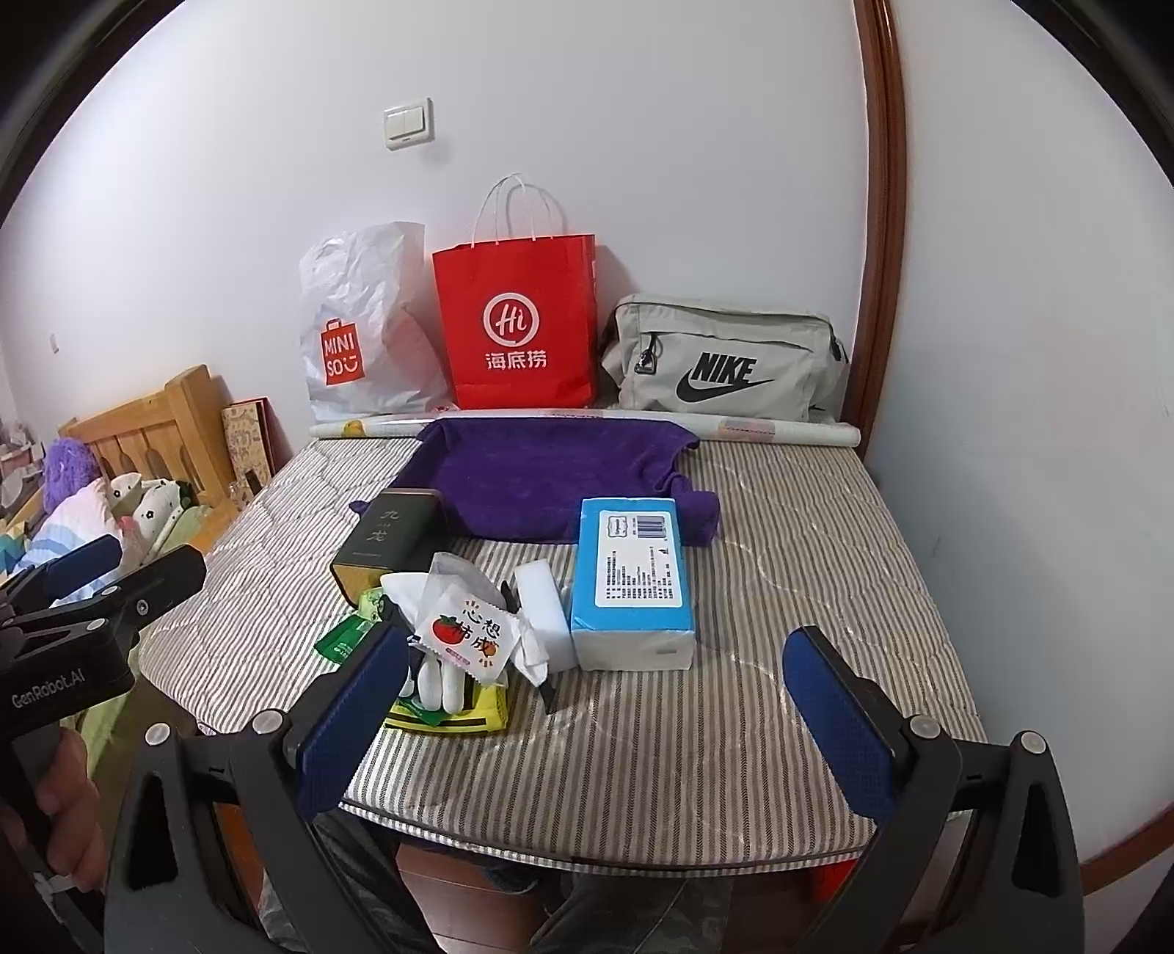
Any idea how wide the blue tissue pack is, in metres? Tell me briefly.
roughly 0.09 m

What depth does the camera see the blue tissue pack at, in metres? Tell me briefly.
0.33 m, roughly.

